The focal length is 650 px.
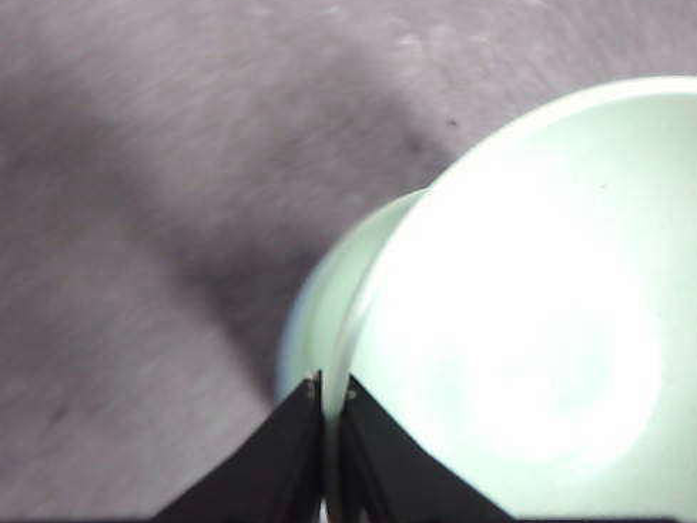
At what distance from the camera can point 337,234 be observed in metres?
0.301

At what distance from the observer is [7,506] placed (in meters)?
0.243

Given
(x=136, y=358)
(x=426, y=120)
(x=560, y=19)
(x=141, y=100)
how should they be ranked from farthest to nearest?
(x=560, y=19) > (x=426, y=120) > (x=141, y=100) > (x=136, y=358)

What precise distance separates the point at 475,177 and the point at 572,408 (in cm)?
7.6

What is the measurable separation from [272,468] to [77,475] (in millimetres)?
194

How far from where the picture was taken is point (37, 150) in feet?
0.897

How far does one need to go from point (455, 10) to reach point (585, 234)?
0.221 meters

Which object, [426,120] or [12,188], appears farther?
[426,120]

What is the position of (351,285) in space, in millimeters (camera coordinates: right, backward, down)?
(1, -268, 10)

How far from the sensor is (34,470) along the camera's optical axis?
0.248 meters

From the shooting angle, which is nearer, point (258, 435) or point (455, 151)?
point (258, 435)

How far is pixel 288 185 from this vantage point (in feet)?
0.986

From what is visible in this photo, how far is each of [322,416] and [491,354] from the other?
72mm

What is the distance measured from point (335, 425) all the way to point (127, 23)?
25.1 centimetres

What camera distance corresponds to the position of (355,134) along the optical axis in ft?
1.035

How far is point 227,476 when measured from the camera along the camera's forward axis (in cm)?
8.9

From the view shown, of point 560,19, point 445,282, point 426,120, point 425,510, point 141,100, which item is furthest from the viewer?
point 560,19

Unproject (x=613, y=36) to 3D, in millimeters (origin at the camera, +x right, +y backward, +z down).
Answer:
(149, -371, -127)

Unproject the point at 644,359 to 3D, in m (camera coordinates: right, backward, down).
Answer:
(0.080, -0.177, 0.026)

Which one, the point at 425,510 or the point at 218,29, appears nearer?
the point at 425,510

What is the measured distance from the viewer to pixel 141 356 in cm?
26.7

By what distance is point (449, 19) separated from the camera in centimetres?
34.5

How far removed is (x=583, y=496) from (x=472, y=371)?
4.6 centimetres
